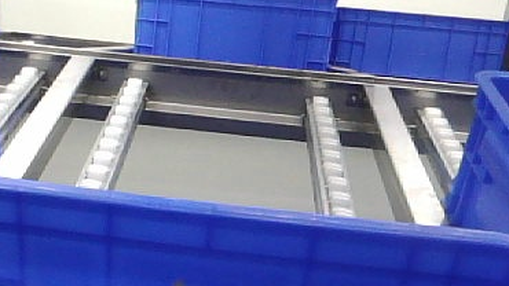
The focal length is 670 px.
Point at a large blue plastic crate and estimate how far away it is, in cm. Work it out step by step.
Position in the image: (185, 21)
Opposite edges: (136, 17), (331, 34)
Apparent size = sqrt((331 - 136)**2 + (34 - 17)**2) = 196 px
Physical size ~ 39.9 cm
Depth = focal length * physical size / apparent size = 670 * 39.9 / 196 = 136.4 cm
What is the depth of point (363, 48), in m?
1.66
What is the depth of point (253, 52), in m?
1.40
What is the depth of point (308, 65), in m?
1.40
